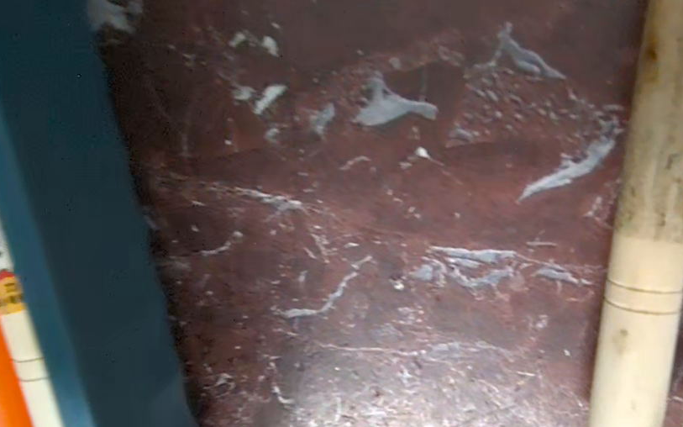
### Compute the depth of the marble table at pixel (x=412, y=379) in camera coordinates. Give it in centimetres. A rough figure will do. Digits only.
20

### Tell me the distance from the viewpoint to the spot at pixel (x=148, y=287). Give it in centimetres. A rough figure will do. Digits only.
19

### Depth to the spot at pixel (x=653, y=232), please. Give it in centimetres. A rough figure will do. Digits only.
15

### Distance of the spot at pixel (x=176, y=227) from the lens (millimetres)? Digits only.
210

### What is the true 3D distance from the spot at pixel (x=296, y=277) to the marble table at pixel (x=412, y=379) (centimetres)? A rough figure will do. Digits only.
5

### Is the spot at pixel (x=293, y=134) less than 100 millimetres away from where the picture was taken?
No

